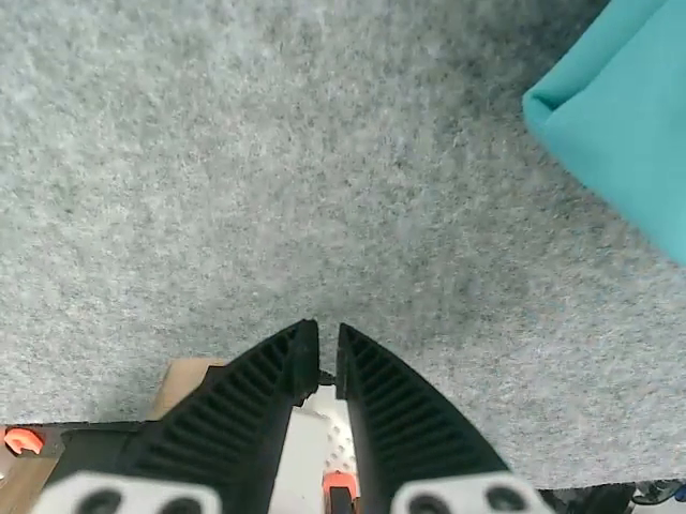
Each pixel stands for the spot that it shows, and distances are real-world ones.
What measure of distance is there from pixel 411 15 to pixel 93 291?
177 millimetres

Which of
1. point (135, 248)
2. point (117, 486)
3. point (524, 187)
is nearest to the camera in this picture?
point (117, 486)

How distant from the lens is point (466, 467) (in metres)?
0.083

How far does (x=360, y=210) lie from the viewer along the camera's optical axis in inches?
7.07

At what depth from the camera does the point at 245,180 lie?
176 mm

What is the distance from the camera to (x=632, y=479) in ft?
0.887

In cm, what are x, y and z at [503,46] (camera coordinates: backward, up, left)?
(-14.1, 6.1, -4.3)

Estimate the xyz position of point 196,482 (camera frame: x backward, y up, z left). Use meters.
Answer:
(-0.079, -0.037, 0.026)

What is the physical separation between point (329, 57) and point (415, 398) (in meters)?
0.103

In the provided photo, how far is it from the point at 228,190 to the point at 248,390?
9.6 cm

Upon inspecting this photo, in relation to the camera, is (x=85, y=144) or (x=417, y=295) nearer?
(x=85, y=144)

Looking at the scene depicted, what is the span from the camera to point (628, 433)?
24.6cm

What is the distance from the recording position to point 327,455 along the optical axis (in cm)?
24.8

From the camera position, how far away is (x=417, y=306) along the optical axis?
0.679 ft

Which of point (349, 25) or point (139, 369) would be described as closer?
point (349, 25)

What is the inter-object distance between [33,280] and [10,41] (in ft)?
0.352

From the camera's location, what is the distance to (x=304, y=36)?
144mm
